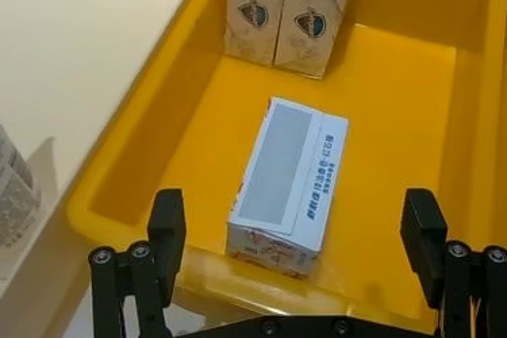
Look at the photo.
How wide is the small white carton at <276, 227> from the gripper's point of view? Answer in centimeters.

3.4 centimeters

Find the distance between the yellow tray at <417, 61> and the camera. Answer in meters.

0.378 meters

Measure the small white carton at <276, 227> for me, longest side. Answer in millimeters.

66 millimeters

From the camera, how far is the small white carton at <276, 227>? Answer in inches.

7.6 inches

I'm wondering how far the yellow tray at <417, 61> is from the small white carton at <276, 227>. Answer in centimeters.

22.5 centimeters

